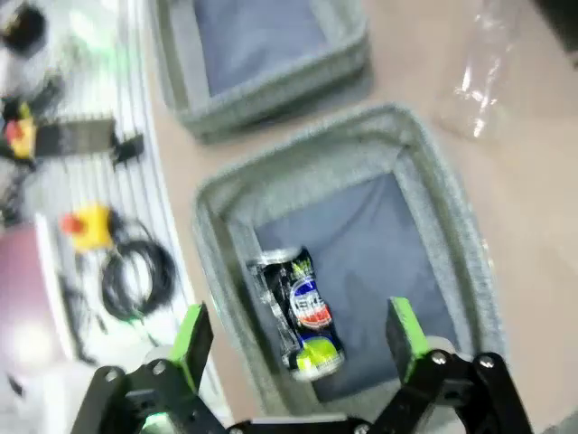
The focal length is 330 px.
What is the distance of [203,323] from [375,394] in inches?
9.93

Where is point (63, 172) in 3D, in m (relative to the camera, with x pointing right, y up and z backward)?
(-0.521, 0.118, -0.621)

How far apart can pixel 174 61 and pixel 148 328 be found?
17.01 inches

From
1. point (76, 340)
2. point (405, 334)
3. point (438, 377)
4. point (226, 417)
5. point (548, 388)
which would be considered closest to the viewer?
point (438, 377)

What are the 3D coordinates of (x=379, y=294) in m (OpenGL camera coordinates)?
(0.091, -0.071, -0.318)

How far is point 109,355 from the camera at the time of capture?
1.364 ft

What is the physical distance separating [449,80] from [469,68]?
38mm

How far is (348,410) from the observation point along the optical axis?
304 mm

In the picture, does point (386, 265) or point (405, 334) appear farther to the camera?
point (386, 265)

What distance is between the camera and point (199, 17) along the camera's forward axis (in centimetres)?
40.2

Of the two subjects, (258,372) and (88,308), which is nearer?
(258,372)

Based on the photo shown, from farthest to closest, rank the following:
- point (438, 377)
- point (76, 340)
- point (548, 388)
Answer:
1. point (76, 340)
2. point (548, 388)
3. point (438, 377)

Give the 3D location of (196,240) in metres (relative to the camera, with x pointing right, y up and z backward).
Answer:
(-0.085, -0.016, -0.289)

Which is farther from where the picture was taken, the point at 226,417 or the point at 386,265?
the point at 226,417

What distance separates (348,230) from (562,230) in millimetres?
262

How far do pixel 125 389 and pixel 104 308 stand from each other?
1.759 feet

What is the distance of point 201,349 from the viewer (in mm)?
123

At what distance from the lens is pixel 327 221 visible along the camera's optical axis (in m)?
0.338

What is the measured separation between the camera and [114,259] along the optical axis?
54.4cm

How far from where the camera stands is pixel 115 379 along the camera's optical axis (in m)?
0.083

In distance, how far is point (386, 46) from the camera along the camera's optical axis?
13.94 inches

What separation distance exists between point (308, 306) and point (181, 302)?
1.007 feet

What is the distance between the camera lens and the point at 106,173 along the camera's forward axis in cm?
59.4
